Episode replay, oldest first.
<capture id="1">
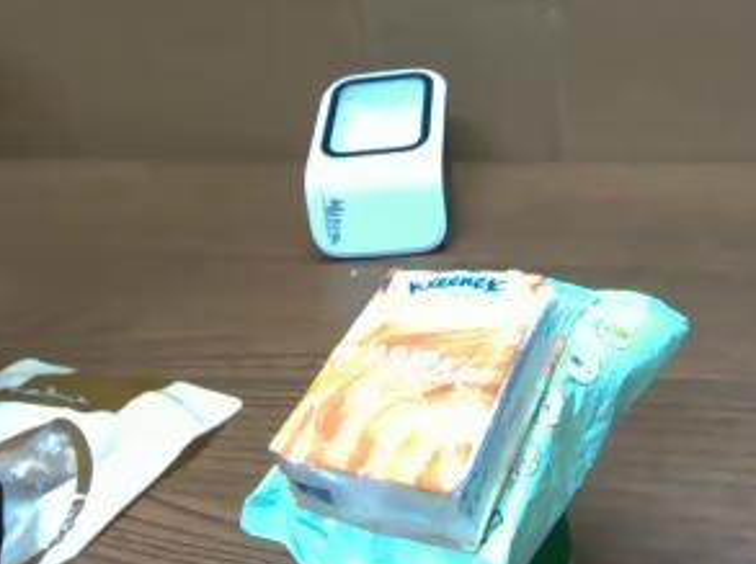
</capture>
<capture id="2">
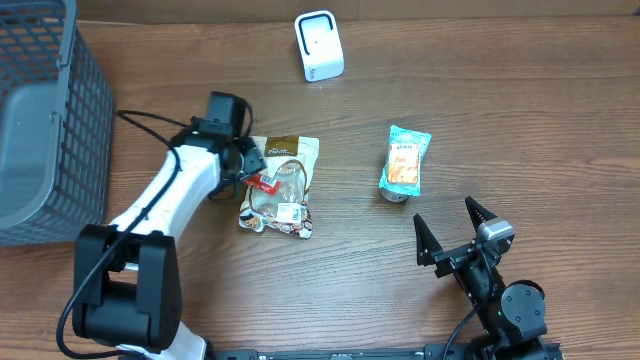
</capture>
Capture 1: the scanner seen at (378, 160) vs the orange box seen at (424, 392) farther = scanner
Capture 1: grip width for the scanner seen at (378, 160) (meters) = 0.092
